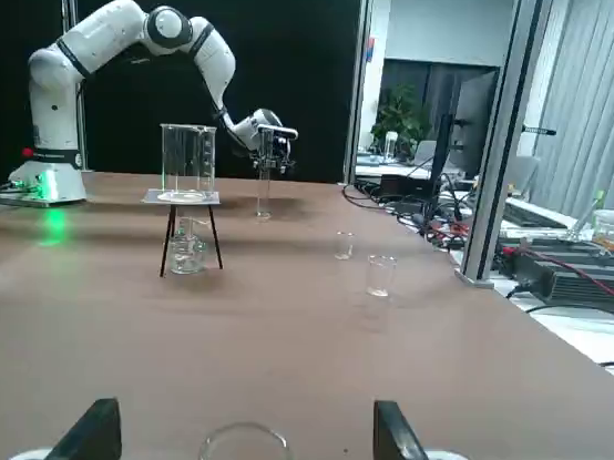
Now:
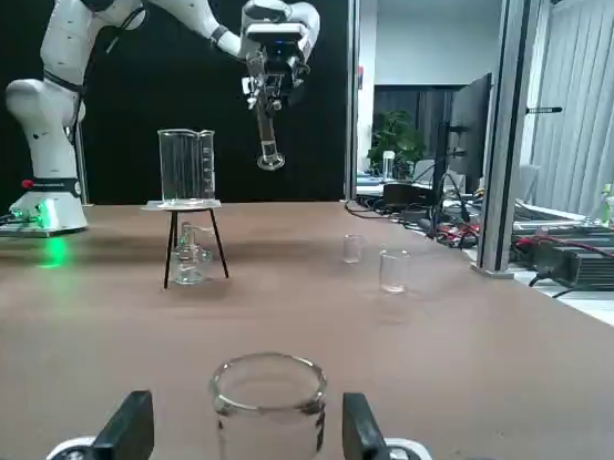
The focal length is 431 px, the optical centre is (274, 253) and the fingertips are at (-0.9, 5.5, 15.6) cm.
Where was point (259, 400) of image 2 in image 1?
out of view
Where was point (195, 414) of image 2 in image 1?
[178, 416]
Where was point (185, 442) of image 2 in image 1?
[164, 444]
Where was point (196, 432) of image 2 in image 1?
[176, 436]
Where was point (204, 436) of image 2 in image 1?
[184, 440]
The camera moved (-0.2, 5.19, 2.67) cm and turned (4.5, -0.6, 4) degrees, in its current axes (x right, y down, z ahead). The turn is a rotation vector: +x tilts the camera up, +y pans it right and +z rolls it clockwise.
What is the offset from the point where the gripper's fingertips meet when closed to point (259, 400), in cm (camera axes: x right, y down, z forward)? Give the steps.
Same point in image 1: out of view, so can't triangulate
Estimated depth ≈ 11.4 cm
Right of the camera = (x − centre x) × depth ÷ focal length = (259 − 274) × 11.4 ÷ 431 = -0.4 cm
Down from the camera = (y − centre y) × depth ÷ focal length = (400 − 253) × 11.4 ÷ 431 = 3.9 cm
Offset = (right, down, depth) − fingertips = (-0.4, 3.9, 11.4) − (-0.9, 5.5, 15.6) = (0.5, -1.6, -4.2) cm
If I closed now, would that point be between the fingertips? no
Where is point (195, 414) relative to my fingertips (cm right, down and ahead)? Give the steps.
Same point in image 1: (178, 416)
Lens distortion: small
With the camera's turn undone = (178, 416) rotated by (-4.5, 0.6, -4) degrees = (193, 462)
Shift in y = 462 − 414 = 48 px
Pixels from centre = 462 − 253 = 209 px
Depth = (focal length × move down − pixels from centre × move ahead) ÷ shift = (431 × 5.19 − 209 × 2.67) ÷ 48 = (2236.89 − 558.03) ÷ 48 = 1678.86 ÷ 48 = 35.0 cm
Right of the camera = (x − centre x) × depth ÷ focal length = (195 − 274) × 35.0 ÷ 431 = -6.4 cm
Down from the camera = (y − centre y) × depth ÷ focal length = (414 − 253) × 35.0 ÷ 431 = 13.1 cm
Offset = (right, down, depth) − fingertips = (-6.4, 13.1, 35.0) − (-0.9, 5.5, 15.6) = (-5.5, 7.6, 19.4) cm
If I closed now, would that point be between the fingertips? no
